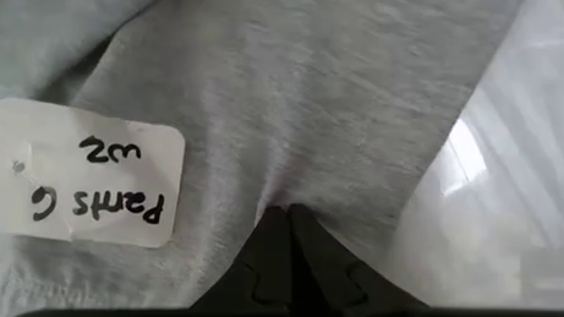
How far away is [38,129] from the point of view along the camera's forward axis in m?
0.106

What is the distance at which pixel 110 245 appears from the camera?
0.111 m

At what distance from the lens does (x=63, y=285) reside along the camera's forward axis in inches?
4.35

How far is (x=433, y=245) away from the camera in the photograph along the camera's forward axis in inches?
4.05

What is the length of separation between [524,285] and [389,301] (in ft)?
0.177

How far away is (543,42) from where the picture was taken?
100 millimetres

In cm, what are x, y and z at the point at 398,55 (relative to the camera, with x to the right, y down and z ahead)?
(3.0, -2.6, 10.5)

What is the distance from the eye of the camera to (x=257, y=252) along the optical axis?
0.077 metres

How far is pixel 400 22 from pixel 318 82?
26mm

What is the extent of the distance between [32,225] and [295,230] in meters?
0.077

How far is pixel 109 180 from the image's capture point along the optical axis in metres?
0.107

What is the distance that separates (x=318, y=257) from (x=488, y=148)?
53 millimetres

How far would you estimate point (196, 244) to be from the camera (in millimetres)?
111

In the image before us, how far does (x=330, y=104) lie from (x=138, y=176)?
0.056 metres

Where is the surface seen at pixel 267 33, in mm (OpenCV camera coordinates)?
(-4, -34, 109)

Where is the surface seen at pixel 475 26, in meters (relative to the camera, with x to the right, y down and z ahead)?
(0.048, -0.033, 0.103)

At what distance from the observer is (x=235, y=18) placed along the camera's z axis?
110 millimetres

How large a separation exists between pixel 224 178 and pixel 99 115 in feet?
0.129
